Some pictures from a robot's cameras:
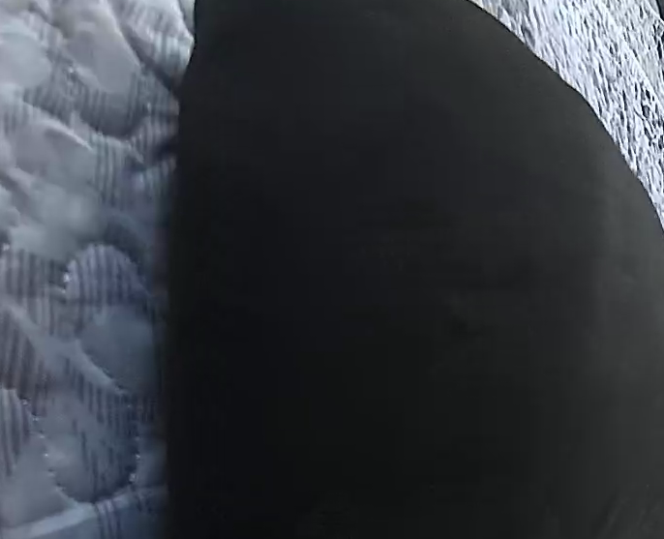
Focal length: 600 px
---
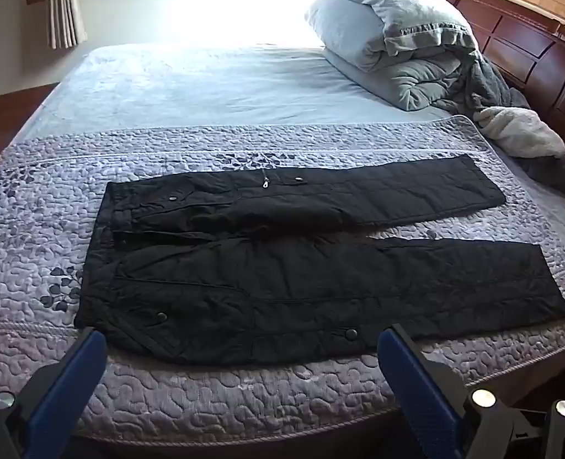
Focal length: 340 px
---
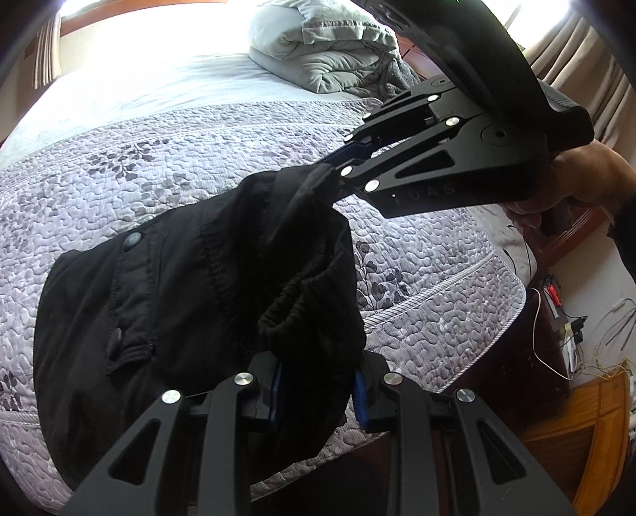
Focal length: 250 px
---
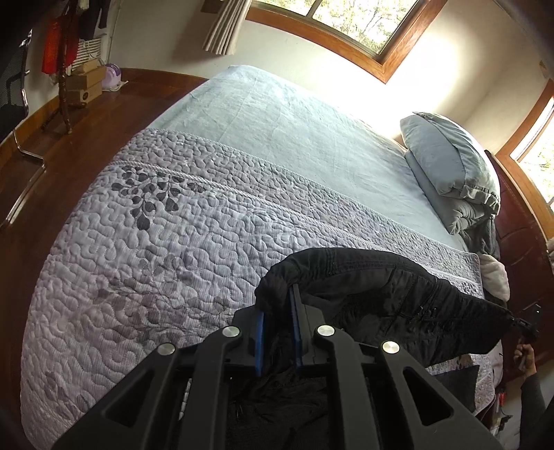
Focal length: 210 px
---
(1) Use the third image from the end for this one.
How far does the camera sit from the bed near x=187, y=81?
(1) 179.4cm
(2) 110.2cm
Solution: 2
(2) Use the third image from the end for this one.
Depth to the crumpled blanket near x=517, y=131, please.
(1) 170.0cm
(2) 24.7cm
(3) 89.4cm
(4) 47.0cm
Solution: 3
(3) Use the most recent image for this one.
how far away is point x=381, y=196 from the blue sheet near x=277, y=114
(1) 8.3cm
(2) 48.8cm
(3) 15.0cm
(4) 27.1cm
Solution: 2
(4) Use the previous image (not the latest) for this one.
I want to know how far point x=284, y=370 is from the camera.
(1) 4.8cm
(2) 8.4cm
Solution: 2
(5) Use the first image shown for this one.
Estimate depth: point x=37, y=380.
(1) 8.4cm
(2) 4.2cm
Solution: 1
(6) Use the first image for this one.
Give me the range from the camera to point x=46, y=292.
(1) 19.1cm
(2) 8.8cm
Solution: 2
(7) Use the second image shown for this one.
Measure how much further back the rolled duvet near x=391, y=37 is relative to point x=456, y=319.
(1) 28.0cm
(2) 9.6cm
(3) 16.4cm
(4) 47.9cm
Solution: 4
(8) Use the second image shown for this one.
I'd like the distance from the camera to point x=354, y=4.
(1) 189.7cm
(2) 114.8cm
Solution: 2
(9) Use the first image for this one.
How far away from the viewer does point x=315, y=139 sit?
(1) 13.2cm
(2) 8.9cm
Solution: 2
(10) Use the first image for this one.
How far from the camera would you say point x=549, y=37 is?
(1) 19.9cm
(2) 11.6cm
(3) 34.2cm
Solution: 3
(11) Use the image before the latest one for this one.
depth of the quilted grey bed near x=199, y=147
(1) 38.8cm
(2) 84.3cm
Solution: 1
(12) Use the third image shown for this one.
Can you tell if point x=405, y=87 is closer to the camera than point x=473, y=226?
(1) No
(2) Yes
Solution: 1
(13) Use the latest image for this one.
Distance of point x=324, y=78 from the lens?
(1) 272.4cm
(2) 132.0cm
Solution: 2
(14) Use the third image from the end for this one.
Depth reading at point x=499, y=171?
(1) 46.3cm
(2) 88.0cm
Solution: 2
